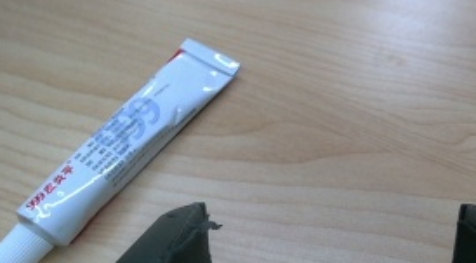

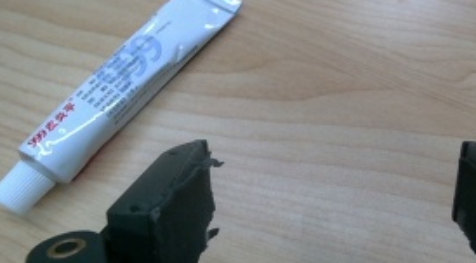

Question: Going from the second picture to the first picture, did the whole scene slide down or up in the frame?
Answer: Down

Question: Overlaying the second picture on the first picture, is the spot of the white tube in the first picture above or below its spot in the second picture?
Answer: Below

